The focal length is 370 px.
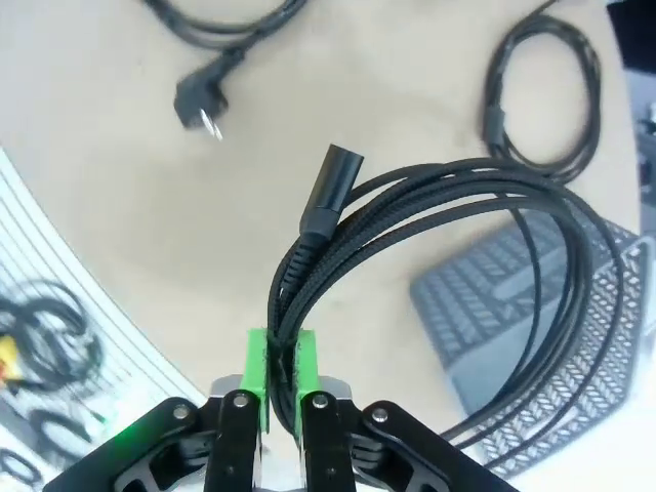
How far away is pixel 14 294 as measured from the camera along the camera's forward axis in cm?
46.1

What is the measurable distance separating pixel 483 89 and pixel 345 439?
0.30m

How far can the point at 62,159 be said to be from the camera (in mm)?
261

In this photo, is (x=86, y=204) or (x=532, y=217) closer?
(x=86, y=204)

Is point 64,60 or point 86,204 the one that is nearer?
point 64,60

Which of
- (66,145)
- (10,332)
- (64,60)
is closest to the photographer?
(64,60)

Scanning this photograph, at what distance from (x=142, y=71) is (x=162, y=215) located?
0.407 feet

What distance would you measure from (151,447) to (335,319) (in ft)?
0.99

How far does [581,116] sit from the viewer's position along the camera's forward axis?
0.994 feet

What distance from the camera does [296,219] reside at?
12.56 inches

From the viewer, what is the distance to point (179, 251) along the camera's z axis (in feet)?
1.04

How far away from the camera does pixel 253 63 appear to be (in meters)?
0.26

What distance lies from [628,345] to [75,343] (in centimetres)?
78.6

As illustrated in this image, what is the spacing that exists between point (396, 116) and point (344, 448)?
26.7 cm

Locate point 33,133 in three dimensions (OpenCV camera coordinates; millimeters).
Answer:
(-263, -108, 245)

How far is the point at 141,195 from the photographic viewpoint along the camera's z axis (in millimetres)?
289

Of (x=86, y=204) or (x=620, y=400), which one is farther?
(x=620, y=400)

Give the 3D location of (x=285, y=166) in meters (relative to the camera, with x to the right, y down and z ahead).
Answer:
(-0.035, -0.071, 0.296)

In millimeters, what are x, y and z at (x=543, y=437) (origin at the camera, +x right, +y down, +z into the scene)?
(291, 246, 402)

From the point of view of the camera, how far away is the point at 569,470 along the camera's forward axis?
28.21 inches

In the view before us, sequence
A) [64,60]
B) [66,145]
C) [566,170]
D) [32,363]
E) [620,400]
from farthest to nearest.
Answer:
[32,363] → [620,400] → [566,170] → [66,145] → [64,60]

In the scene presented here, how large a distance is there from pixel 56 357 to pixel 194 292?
416 millimetres

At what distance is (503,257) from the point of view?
31.1 cm
